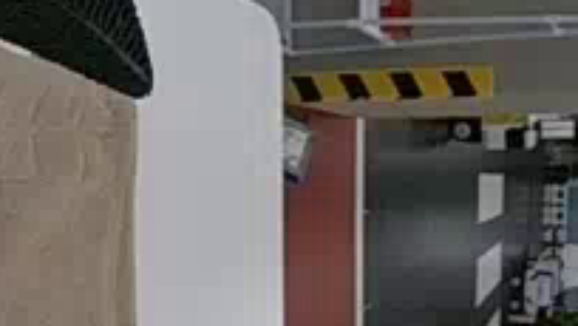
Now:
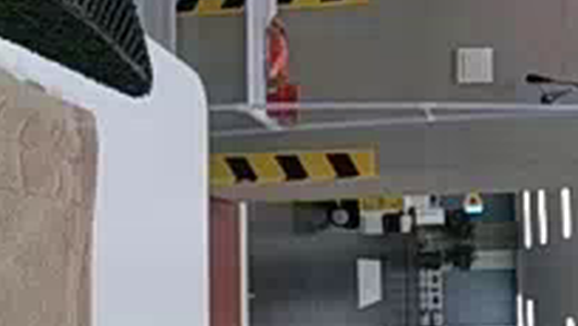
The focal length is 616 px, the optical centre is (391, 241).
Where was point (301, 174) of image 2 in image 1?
[415, 93]
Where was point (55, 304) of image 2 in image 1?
[86, 289]
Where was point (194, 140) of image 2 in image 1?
[260, 88]
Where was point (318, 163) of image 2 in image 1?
[433, 81]
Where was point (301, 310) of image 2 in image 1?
[418, 225]
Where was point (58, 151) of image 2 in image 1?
[83, 124]
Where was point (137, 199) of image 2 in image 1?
[188, 163]
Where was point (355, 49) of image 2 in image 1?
out of view
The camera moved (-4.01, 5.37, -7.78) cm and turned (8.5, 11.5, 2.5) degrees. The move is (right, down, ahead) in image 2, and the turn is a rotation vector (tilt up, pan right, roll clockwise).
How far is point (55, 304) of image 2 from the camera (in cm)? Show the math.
Same point in image 1: (86, 289)
Lens distortion: small
With the camera's turn undone = (86, 289) rotated by (-8.5, -11.5, -2.5) degrees = (-94, 415)
Parallax in x = -94 - 55 = -149 px
Pixels from centre = -94 - 391 = -485 px
Depth = (focal length × move right - pixels from centre × move ahead) / parallax = (616 × (-4.01) - (-485) × (-7.78)) / (-149) = (-2470.16 - 3773.3) / (-149) = -6243.46 / (-149) = 41.9 cm
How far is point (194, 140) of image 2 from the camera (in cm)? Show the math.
Same point in image 1: (260, 88)
Lens distortion: small
With the camera's turn undone = (260, 88) rotated by (-8.5, -11.5, -2.5) degrees = (123, 184)
Parallax in x = 123 - 194 = -71 px
Pixels from centre = 123 - 391 = -268 px
Depth = (focal length × move right - pixels from centre × move ahead) / parallax = (616 × (-4.01) - (-268) × (-7.78)) / (-71) = (-2470.16 - 2085.04) / (-71) = -4555.2 / (-71) = 64.2 cm
